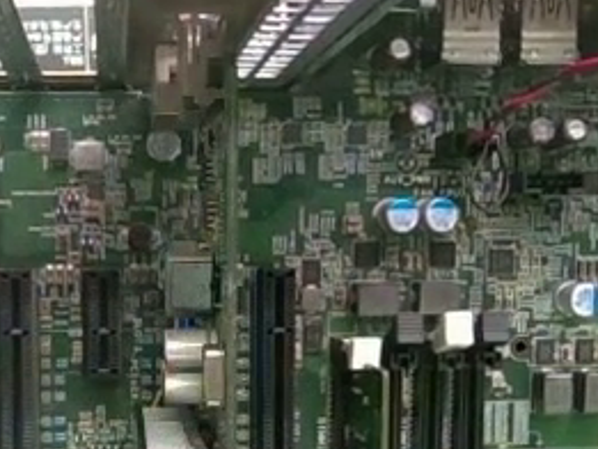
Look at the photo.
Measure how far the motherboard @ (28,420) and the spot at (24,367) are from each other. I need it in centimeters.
1.3 centimeters

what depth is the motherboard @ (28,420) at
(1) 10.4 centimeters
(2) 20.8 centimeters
(2) 20.8 centimeters

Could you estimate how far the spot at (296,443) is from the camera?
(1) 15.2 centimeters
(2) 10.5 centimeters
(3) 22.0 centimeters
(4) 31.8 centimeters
(3) 22.0 centimeters

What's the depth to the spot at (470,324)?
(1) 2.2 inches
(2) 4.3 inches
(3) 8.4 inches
(3) 8.4 inches

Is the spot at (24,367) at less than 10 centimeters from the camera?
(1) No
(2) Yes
(1) No

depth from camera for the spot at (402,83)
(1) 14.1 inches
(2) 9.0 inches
(2) 9.0 inches

